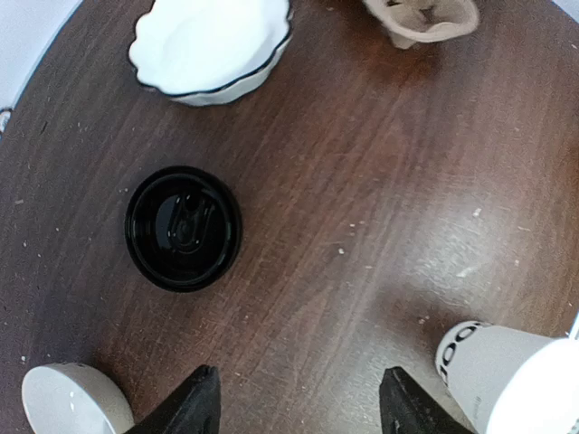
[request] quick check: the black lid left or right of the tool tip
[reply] left
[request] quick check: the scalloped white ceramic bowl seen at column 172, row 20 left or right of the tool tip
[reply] left
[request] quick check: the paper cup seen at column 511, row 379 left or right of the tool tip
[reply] right
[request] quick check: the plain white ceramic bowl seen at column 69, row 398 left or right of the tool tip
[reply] left
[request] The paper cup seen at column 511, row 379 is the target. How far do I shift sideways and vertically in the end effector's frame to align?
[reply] right by 111 mm and down by 36 mm
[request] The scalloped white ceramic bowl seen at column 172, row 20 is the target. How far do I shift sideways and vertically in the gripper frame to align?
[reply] left by 120 mm and up by 170 mm
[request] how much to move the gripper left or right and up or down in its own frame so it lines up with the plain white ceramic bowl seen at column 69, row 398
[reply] left by 223 mm and down by 150 mm
